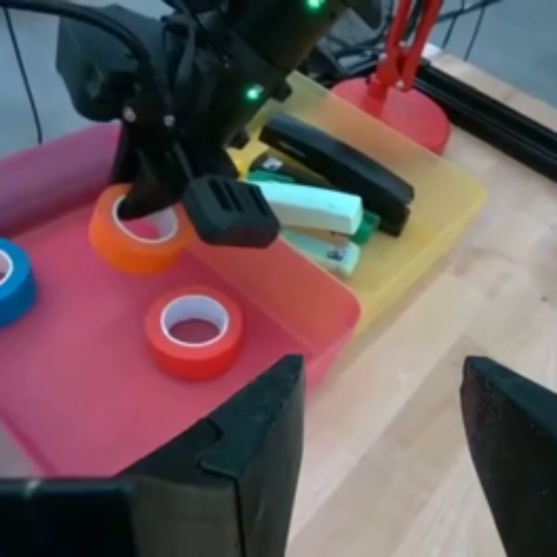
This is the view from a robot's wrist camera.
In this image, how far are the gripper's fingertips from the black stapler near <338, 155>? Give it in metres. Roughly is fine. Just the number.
0.35
